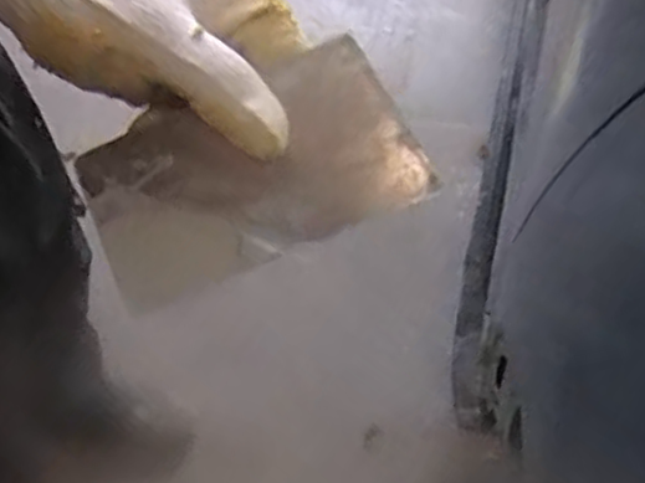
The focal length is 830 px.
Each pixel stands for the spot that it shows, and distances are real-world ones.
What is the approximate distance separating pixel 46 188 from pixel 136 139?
1.525ft

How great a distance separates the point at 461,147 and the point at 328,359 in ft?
1.580

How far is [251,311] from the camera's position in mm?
1317

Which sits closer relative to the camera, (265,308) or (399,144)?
(399,144)

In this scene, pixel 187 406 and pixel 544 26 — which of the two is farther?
pixel 187 406

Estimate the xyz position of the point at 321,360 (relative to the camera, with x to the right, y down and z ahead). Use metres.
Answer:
(-0.002, 0.187, 1.297)

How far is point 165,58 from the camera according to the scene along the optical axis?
1.054 feet

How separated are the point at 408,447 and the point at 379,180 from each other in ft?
3.223

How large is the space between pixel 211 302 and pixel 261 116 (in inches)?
39.90

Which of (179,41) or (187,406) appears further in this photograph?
(187,406)

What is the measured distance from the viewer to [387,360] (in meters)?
1.291

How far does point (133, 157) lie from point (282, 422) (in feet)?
3.227

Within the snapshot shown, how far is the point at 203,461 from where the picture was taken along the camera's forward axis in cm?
125.2

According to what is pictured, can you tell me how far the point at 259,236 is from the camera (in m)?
0.340

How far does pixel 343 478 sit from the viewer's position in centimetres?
125.5

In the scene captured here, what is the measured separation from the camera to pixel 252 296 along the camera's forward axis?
1319mm

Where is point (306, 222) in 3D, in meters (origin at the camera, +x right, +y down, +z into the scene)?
(-0.007, -0.008, 0.340)

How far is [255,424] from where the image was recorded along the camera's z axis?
1.282 m

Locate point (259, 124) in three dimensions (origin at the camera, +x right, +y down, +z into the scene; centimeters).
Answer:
(-2.5, -4.5, 32.5)

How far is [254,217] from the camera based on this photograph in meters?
0.342

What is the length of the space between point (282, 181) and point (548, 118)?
24.91 inches

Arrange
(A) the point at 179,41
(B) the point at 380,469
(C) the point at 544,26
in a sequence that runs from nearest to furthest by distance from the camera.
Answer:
1. (A) the point at 179,41
2. (C) the point at 544,26
3. (B) the point at 380,469

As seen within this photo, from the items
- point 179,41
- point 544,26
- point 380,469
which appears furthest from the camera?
point 380,469
